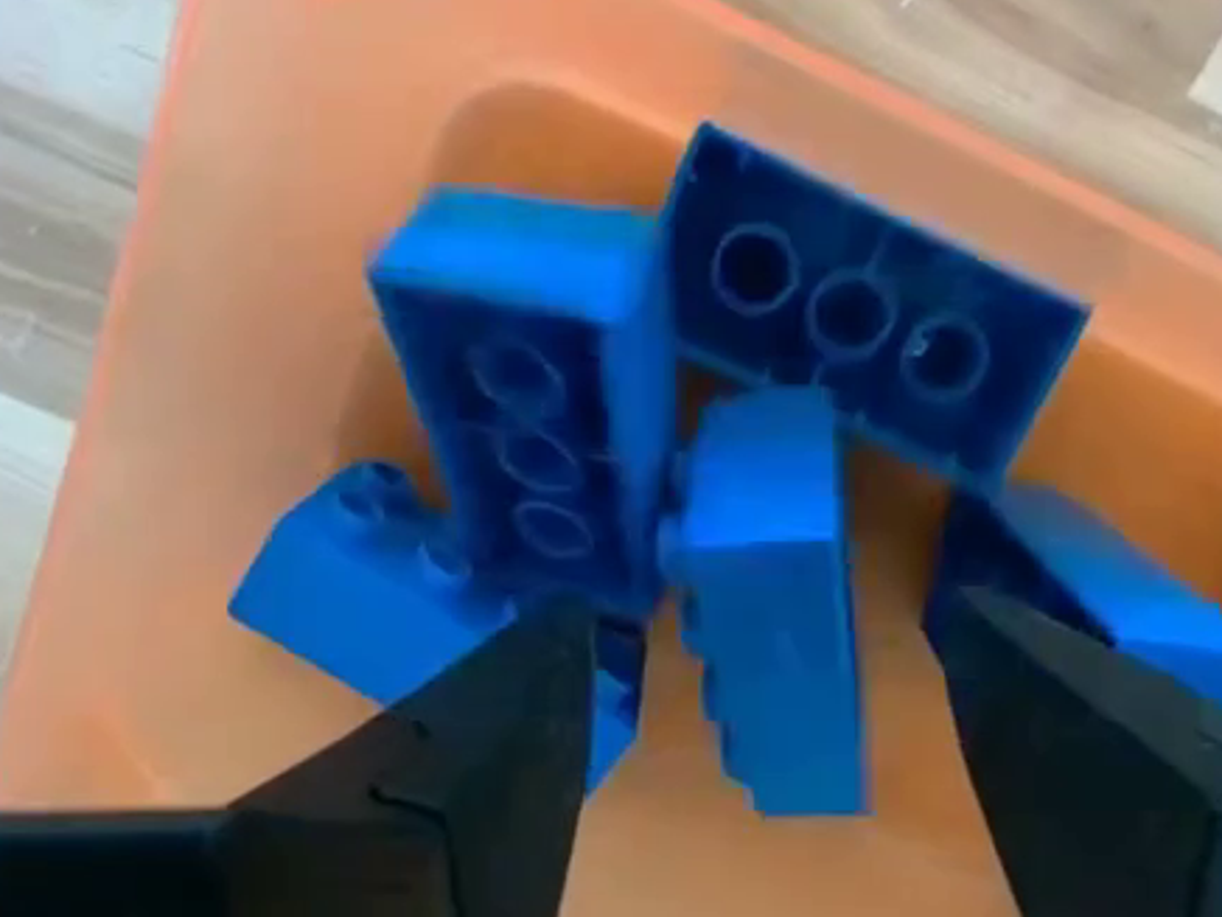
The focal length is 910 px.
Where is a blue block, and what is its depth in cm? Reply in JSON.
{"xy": [828, 295], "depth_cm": 12.7}
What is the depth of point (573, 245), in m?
0.107
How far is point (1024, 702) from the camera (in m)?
0.083
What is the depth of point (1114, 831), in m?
0.070
